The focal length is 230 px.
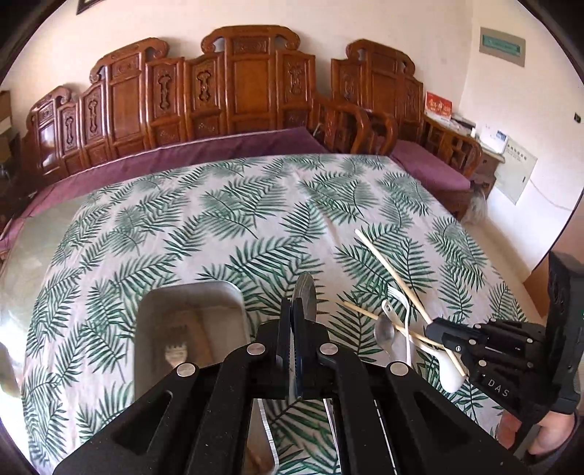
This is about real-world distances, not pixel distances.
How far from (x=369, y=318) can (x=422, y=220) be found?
0.29 meters

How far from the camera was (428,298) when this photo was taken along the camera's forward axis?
0.29 m

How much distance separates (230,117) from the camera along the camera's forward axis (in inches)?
39.02

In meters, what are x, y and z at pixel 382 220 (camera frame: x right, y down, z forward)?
(0.179, -0.056, 0.414)

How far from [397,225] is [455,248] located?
0.14 meters

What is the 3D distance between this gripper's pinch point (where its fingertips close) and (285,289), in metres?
0.17

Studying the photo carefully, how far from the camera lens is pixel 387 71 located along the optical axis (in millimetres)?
976

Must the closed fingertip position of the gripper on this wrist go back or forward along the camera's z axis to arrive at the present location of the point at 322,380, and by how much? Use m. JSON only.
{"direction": "back", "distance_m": 0.063}

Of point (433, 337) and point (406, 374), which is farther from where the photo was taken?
point (433, 337)

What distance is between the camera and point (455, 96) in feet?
3.68

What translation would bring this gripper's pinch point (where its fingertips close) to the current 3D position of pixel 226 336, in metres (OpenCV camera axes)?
(-0.075, 0.067, 0.109)

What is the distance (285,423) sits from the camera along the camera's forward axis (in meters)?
0.18

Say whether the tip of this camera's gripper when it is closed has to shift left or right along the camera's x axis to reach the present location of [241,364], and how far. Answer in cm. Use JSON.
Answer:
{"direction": "left", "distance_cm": 1.7}

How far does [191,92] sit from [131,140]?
0.42m

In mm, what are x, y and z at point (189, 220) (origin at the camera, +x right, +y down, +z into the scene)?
(-187, -52, 380)

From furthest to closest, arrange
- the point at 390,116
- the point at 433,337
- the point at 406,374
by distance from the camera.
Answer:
the point at 390,116
the point at 433,337
the point at 406,374

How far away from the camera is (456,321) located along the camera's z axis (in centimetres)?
26.1

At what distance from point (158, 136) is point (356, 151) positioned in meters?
0.99

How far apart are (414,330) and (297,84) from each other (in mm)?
1229

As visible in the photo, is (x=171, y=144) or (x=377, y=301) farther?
(x=171, y=144)

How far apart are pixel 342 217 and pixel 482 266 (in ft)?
1.07

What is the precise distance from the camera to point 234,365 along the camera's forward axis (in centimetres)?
6.8

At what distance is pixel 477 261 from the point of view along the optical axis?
13.87 inches

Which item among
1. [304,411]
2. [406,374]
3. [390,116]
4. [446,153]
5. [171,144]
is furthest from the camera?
[446,153]

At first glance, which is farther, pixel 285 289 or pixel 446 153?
pixel 446 153

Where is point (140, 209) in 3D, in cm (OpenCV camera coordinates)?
(-32.5, -8.3, 39.9)

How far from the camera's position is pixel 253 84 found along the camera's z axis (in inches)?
36.36
